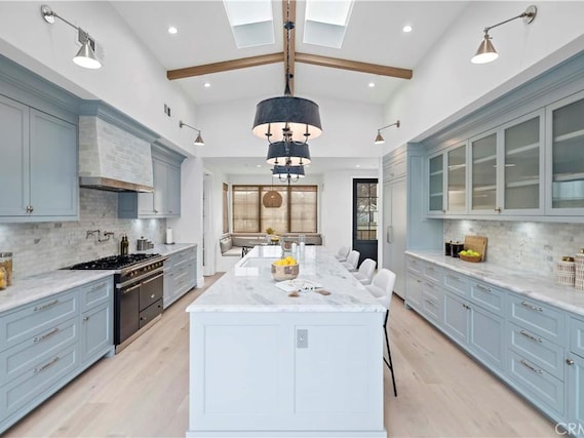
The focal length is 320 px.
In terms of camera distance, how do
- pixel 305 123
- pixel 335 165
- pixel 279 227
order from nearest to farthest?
pixel 305 123
pixel 335 165
pixel 279 227

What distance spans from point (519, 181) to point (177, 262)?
15.1 ft

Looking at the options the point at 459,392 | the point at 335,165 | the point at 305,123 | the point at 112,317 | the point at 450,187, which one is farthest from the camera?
the point at 335,165

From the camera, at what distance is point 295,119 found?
2.10 meters

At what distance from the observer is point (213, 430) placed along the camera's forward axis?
6.39ft

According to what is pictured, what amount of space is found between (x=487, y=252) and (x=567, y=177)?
5.40ft

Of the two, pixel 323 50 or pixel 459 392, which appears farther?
pixel 323 50

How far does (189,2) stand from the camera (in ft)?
10.9

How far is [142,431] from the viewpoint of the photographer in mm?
2108

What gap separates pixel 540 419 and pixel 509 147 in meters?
2.25

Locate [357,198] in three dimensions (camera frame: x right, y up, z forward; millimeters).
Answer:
(1795, 561, 8731)

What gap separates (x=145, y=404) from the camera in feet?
7.90

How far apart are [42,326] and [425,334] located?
12.5 ft

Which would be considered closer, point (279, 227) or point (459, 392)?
point (459, 392)

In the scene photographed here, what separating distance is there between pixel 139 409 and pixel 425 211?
4.32 meters

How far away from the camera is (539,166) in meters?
2.61

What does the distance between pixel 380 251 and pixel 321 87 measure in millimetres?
3284

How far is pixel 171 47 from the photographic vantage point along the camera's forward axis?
13.7 feet

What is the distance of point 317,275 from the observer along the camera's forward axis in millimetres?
2894

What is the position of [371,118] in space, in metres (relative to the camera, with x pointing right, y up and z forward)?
(1.52, 1.94, 6.14)

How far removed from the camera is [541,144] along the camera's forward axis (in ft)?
8.51

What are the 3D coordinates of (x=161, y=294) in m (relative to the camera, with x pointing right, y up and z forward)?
(-1.81, -1.06, 4.39)

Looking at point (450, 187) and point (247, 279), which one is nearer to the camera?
point (247, 279)
